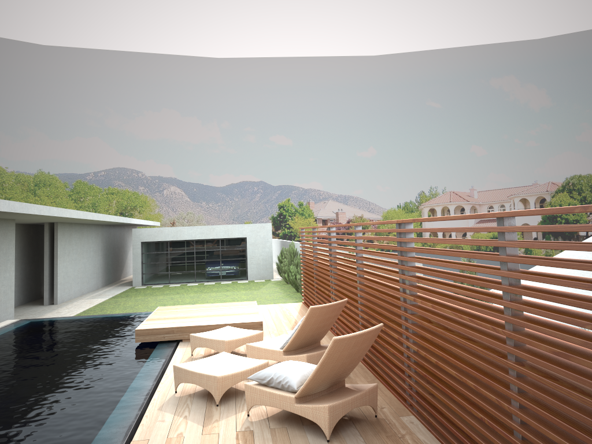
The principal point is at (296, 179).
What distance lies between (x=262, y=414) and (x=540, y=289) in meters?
3.02

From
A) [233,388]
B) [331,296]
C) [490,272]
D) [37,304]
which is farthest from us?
[37,304]

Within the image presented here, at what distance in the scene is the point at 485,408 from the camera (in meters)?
3.21

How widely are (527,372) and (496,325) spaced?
40cm

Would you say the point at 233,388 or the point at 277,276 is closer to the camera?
the point at 233,388

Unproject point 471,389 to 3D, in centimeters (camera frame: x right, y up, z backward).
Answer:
(121, -145, -351)

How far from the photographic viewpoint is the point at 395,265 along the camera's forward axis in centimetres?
491

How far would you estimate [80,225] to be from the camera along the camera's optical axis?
21484 millimetres

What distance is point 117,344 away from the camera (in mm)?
8115

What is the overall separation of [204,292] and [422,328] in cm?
1712

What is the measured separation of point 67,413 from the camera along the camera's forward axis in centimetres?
501

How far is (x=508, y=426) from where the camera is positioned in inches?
121

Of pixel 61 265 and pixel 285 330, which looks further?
pixel 61 265

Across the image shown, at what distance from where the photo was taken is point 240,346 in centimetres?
684

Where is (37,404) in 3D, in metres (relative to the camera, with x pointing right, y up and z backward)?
(-2.68, -2.34, -5.31)

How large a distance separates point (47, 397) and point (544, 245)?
211 inches

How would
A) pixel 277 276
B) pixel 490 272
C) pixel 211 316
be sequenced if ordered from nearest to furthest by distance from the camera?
pixel 490 272, pixel 211 316, pixel 277 276

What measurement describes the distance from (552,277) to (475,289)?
1.01 meters

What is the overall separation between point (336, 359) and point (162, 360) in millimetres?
3617

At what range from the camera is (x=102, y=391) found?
5669mm

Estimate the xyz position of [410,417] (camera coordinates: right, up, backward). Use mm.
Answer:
(1004, -2098, -4493)

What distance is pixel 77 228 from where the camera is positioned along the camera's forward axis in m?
21.1

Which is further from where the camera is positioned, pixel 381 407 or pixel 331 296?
pixel 331 296
